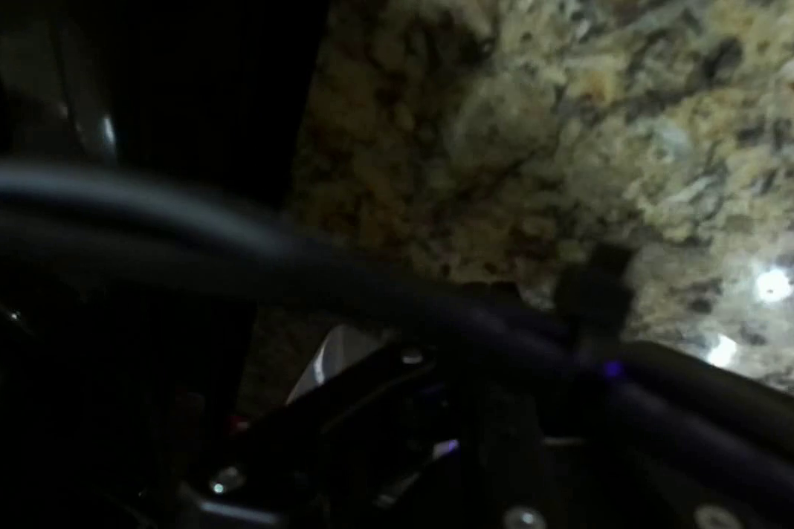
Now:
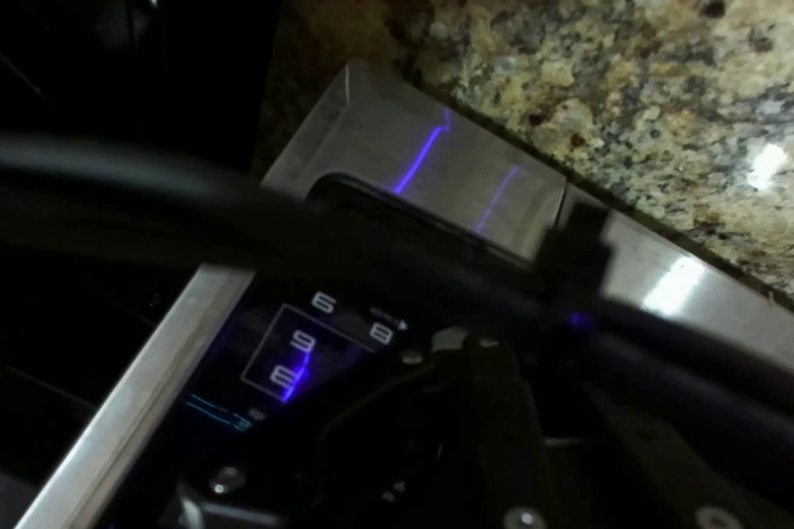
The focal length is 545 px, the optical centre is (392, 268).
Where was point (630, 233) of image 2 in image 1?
hidden
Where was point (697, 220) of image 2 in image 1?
hidden
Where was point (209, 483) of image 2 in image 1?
on the gripper
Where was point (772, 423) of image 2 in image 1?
on the gripper
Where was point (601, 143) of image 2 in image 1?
hidden
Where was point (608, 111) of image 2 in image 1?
hidden
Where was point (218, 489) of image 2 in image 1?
on the gripper
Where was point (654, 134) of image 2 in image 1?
hidden
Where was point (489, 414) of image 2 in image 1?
on the gripper
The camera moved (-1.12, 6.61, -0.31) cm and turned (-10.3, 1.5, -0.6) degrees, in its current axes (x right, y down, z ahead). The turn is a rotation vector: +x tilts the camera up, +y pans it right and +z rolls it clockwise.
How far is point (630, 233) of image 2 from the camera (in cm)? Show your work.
Same point in image 1: hidden, so can't triangulate
Estimated depth ≈ 21.9 cm
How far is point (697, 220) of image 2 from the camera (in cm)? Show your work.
Same point in image 1: hidden, so can't triangulate
Estimated depth ≈ 23.8 cm
